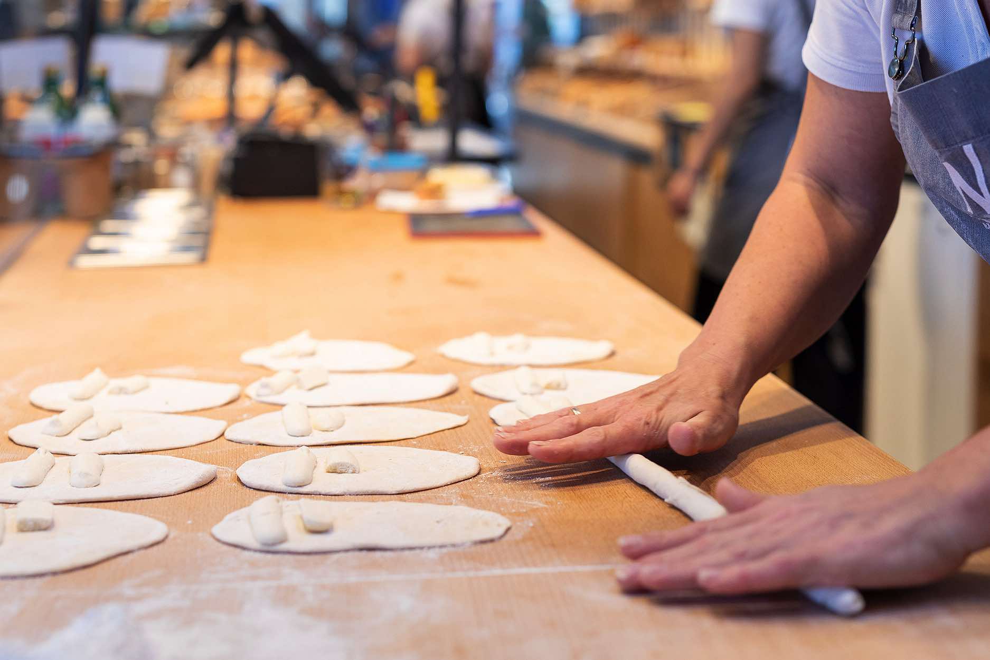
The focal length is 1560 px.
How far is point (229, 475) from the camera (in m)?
1.037
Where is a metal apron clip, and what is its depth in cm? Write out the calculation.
Position in the image: (900, 58)
Edges: (892, 79), (915, 14)
Span in pixels = √((915 - 892)² + (79 - 14)²) = 69 px
Actual span ≈ 4.5 cm
Distance from the camera = focal length × actual span / span in pixels = 1560 × 4.5 / 69 = 101.7 cm
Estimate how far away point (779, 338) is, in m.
1.119
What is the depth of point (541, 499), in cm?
99.3
